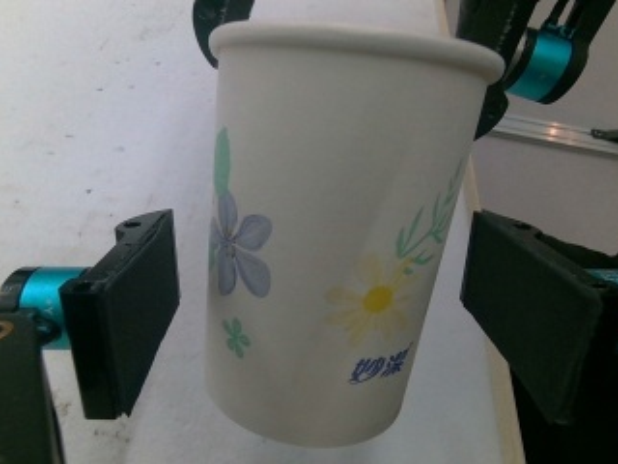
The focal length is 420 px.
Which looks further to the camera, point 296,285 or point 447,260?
point 447,260

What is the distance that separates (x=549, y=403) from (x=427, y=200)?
0.041 metres

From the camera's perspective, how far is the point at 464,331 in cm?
19.1

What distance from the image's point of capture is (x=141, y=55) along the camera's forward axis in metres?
0.278

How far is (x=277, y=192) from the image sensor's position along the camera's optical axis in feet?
0.262

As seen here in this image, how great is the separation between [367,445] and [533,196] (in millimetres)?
1007

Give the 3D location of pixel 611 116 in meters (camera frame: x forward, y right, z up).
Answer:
(1.169, 0.810, 0.309)

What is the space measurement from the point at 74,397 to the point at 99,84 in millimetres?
193

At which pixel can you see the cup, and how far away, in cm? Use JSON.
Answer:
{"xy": [329, 240], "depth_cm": 8.1}

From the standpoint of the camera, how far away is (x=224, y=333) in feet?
0.311

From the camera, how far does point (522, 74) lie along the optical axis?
0.106 meters

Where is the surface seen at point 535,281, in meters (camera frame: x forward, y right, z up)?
(0.081, 0.042, -0.009)

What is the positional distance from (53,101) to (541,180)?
3.525 feet

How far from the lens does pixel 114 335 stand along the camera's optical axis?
0.224 feet

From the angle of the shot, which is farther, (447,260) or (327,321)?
(447,260)

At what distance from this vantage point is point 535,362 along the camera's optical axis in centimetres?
7.9

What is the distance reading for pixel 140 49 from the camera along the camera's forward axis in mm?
282

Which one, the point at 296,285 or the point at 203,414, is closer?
the point at 296,285
